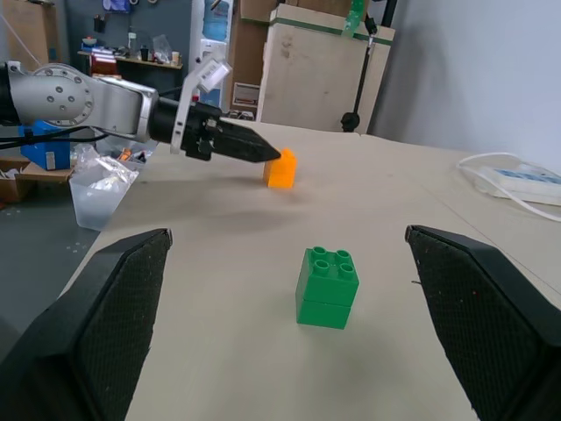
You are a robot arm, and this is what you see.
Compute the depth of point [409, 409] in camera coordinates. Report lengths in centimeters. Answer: 17.3cm.
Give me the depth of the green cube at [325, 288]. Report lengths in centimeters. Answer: 21.2cm.
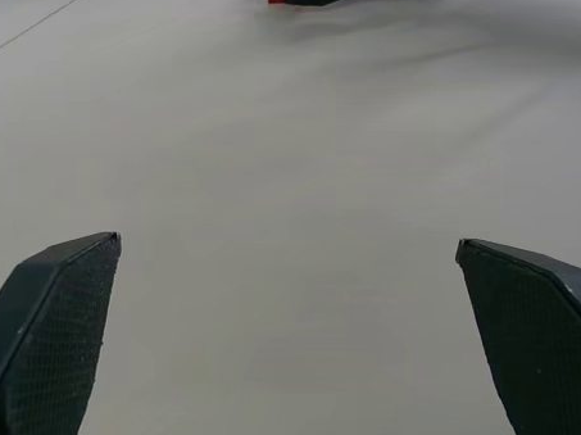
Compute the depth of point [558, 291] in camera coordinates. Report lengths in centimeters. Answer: 7.3cm.
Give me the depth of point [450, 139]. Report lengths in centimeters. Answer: 25.0cm.
